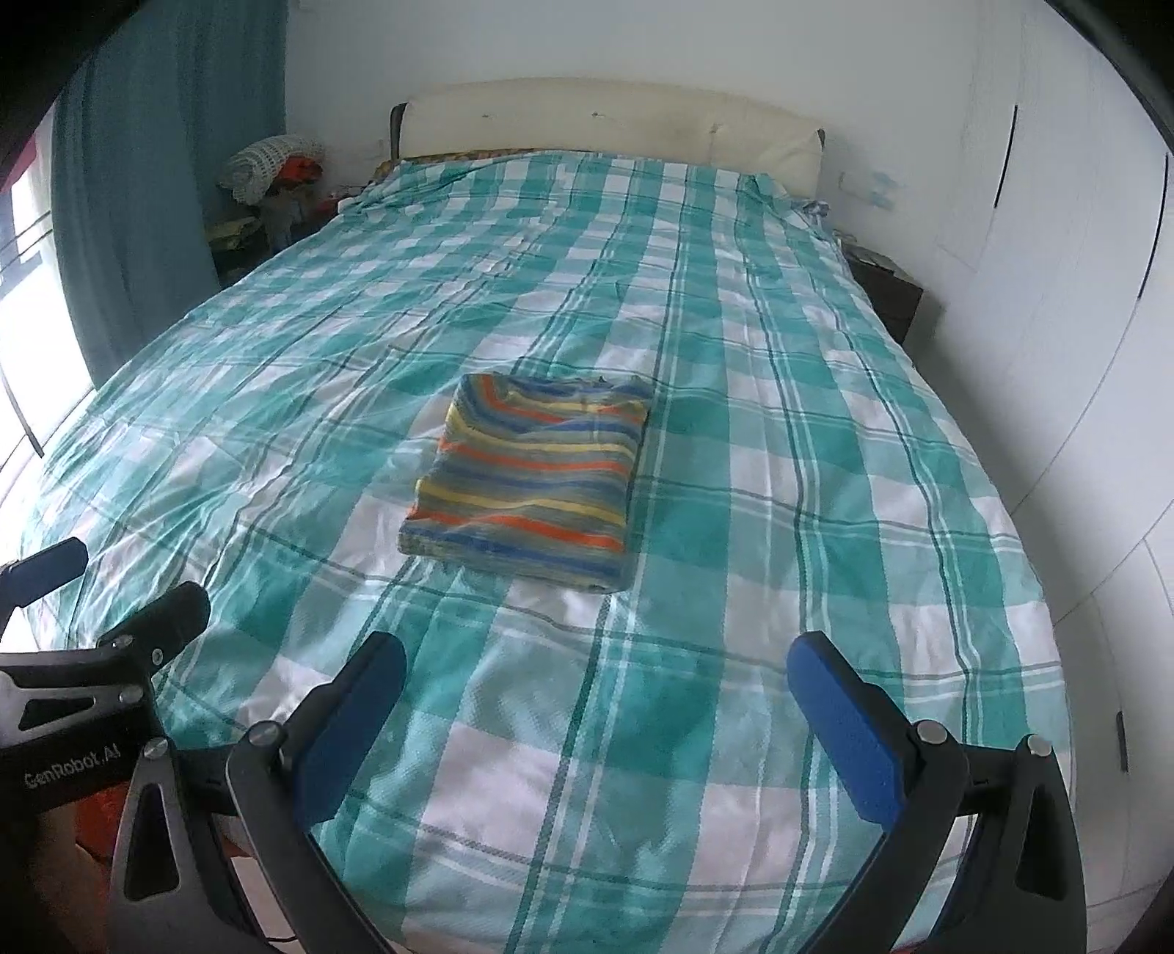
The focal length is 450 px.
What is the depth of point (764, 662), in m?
0.317
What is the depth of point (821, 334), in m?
0.714
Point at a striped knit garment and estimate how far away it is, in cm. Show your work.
Pixel: (523, 492)
Opposite edges: (434, 464), (628, 487)
Apparent size = √((628 − 434)² + (487 − 464)²) = 195 px
True size ≈ 18.1 cm
Distance = focal length × true size ÷ apparent size = 450 × 18.1 ÷ 195 = 41.8 cm
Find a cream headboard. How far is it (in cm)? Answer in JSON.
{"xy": [654, 120], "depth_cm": 114.8}
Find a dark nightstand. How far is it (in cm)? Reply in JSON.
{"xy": [894, 296], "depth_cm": 129.8}
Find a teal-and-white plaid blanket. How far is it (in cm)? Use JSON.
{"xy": [585, 773], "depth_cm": 25.8}
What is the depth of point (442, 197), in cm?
119.6
